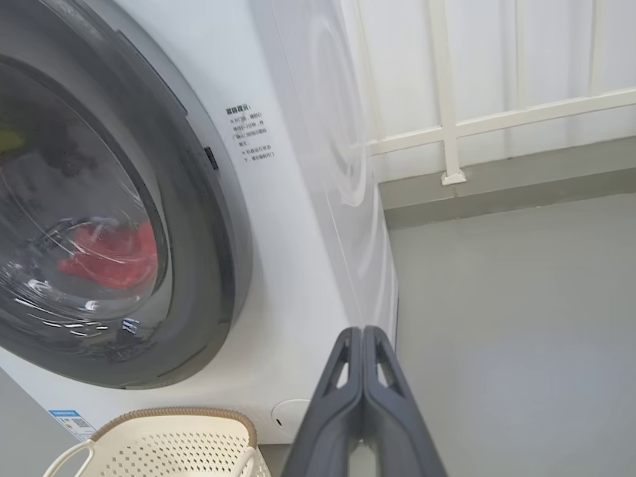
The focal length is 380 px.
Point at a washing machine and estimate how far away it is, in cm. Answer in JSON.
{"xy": [88, 224], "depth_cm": 51.6}
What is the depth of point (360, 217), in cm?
52.6
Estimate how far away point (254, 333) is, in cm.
44.8
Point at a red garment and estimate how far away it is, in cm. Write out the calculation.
Pixel: (115, 259)
Edges: (105, 230), (108, 287)
Span in the image = sqrt((108 - 105)^2 + (287 - 230)^2) = 57 px
Physical span ≈ 7.9 cm
Distance = focal length * physical span / span in the image = 380 * 7.9 / 57 = 52.7 cm
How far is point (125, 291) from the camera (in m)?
0.497
